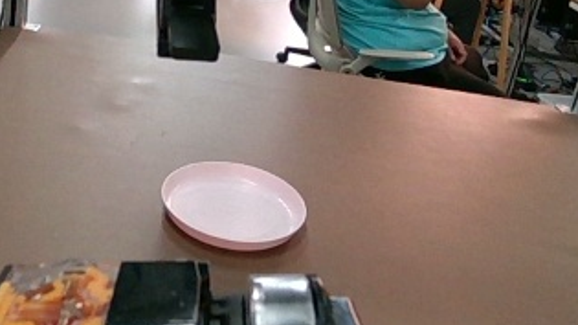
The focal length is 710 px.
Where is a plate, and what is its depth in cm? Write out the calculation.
Position in the image: (241, 208)
Edges: (162, 194), (305, 218)
Size in the image = √((305 - 162)² + (218 - 194)²) = 145 px
Real size ≈ 18.8 cm
Depth = focal length × real size / size in the image = 710 × 18.8 / 145 = 92.1 cm
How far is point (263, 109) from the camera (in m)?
1.289
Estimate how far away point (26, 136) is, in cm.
105.5
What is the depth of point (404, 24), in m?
2.230
